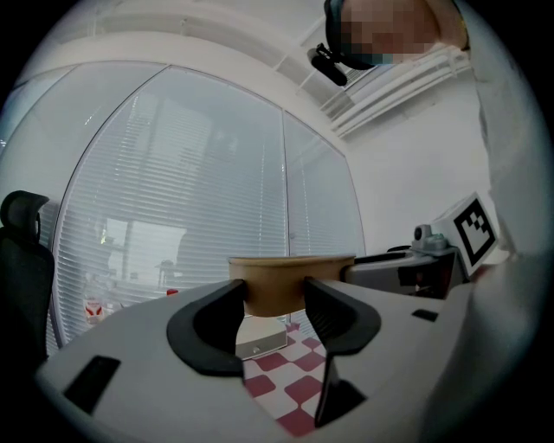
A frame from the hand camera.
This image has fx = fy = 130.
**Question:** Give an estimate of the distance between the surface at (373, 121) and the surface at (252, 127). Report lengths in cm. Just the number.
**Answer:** 212.7

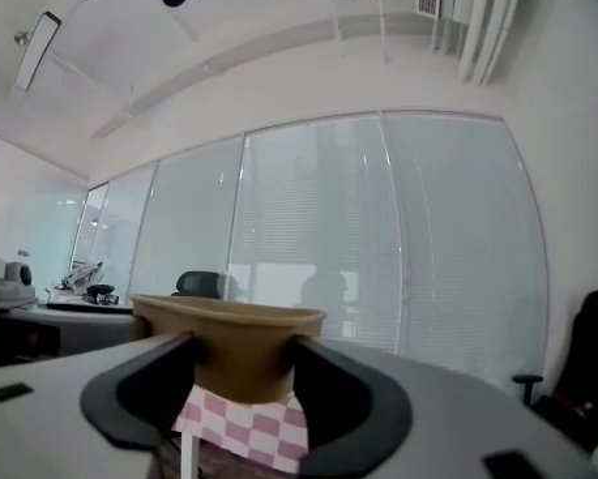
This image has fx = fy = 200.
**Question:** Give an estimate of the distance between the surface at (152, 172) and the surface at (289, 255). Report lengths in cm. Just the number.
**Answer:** 178.7

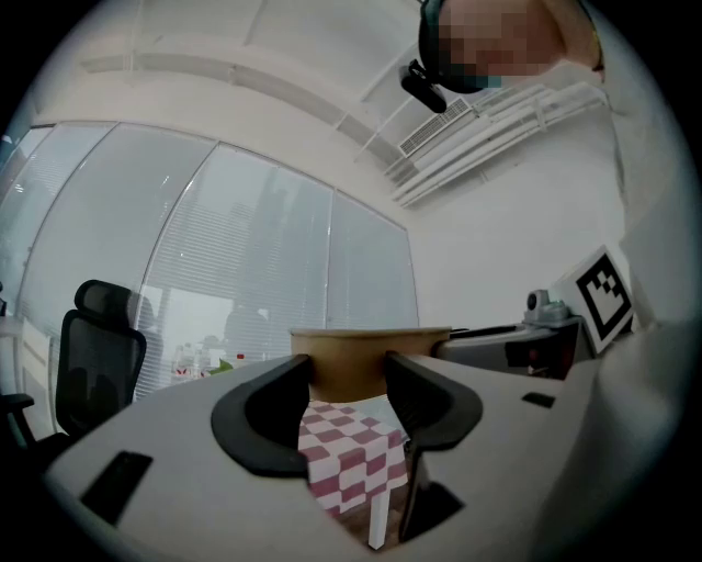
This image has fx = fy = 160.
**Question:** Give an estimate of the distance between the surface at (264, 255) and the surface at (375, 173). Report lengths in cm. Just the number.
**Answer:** 189.6

